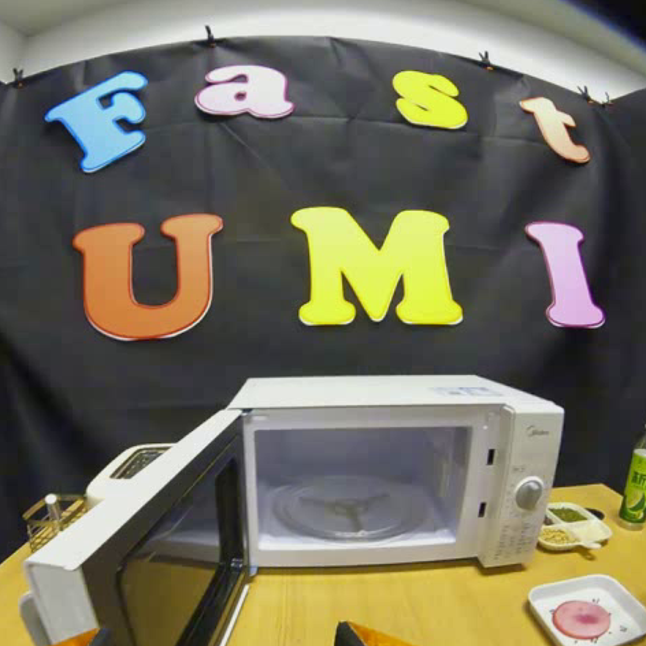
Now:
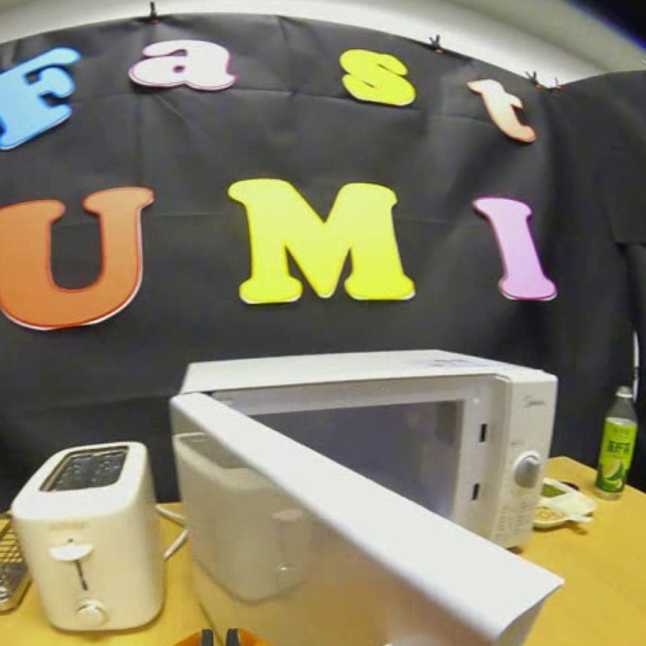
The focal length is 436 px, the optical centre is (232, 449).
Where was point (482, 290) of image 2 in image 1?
[530, 317]
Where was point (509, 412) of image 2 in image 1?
[513, 440]
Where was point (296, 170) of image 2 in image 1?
[353, 197]
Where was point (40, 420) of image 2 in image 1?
[119, 418]
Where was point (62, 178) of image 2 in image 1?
[141, 202]
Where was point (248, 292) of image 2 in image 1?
[306, 314]
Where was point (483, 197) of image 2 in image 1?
[535, 222]
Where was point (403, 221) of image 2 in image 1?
[454, 247]
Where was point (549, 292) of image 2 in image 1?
[596, 319]
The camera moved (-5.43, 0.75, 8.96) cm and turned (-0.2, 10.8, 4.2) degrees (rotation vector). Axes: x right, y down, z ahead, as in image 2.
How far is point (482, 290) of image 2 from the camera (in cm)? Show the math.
Same point in image 1: (530, 317)
Lens distortion: too large to triangulate
Estimated depth ~ 73.8 cm
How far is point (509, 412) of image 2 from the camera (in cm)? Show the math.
Same point in image 1: (513, 440)
Lens distortion: too large to triangulate
Estimated depth ~ 37.1 cm
